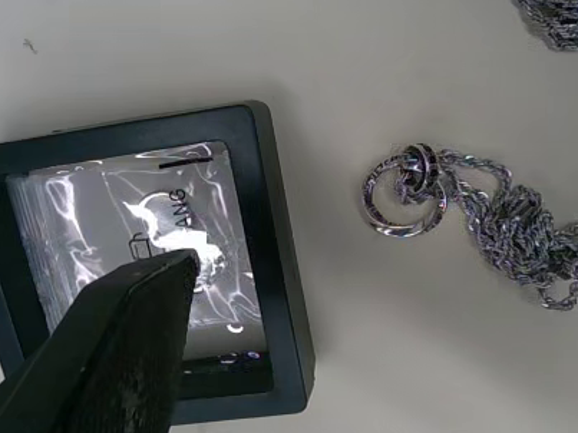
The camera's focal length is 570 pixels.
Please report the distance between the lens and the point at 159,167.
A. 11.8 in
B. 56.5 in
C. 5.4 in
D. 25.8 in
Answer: C
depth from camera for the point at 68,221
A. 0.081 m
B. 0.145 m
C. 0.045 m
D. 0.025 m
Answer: B
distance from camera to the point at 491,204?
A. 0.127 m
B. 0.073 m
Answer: A
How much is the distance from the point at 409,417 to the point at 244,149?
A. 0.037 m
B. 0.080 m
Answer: B
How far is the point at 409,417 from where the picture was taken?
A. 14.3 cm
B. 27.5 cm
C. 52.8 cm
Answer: A
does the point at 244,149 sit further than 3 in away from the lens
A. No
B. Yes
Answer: B
